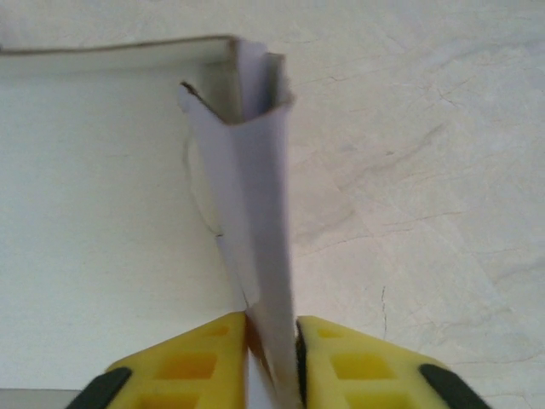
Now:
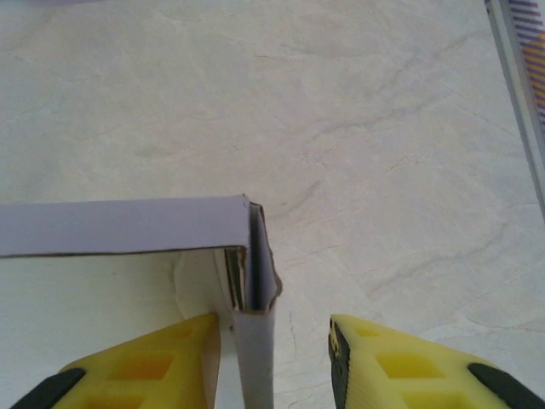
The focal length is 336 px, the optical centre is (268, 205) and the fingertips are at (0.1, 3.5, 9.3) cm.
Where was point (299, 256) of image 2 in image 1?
[402, 221]
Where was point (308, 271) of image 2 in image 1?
[413, 240]
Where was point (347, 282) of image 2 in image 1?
[466, 261]
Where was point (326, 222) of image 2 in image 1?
[446, 181]
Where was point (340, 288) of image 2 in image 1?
[454, 267]
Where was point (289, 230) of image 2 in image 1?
[392, 187]
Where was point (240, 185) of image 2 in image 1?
[335, 125]
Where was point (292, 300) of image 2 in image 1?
[387, 273]
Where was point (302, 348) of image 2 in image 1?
[394, 333]
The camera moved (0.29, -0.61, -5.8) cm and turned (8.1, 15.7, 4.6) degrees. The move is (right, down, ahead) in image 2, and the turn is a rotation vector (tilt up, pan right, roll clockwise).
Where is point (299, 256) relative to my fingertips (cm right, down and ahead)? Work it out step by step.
Match in image 1: (402, 221)
Lens distortion: small
Corrected for the turn = (402, 221) rotated by (-8.1, -15.7, -4.6) degrees = (307, 260)
Shift in x = 307 - 299 = 8 px, too small to triangulate
Depth ~ 34.5 cm
Right of the camera = (x - centre x) * depth / focal length = (299 - 268) * 34.5 / 336 = 3.2 cm
Down from the camera = (y - centre y) * depth / focal length = (256 - 205) * 34.5 / 336 = 5.2 cm
From the fingertips = (right, down, depth) - fingertips = (3.2, 5.2, 34.5) - (0.1, 3.5, 9.3) = (3.1, 1.7, 25.2) cm
Between the fingers? no
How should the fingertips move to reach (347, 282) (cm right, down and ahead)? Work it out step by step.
Match in image 1: (466, 261)
Lens distortion: small
Corrected for the turn = (466, 261) rotated by (-8.1, -15.7, -4.6) degrees = (366, 291)
Shift in x = 366 - 347 = 19 px
Pixels from centre = 366 - 268 = 98 px
Depth = (focal length * move right - pixels from centre * move ahead) / shift = (336 * 0.29 - 98 * (-5.8)) / 19 = (97.44 - (-568.4)) / 19 = 665.84 / 19 = 35.0 cm
Right of the camera = (x - centre x) * depth / focal length = (347 - 268) * 35.0 / 336 = 8.2 cm
Down from the camera = (y - centre y) * depth / focal length = (282 - 205) * 35.0 / 336 = 8.0 cm
From the fingertips = (right, down, depth) - fingertips = (8.2, 8.0, 35.0) - (0.1, 3.5, 9.3) = (8.1, 4.5, 25.7) cm
Between the fingers? no
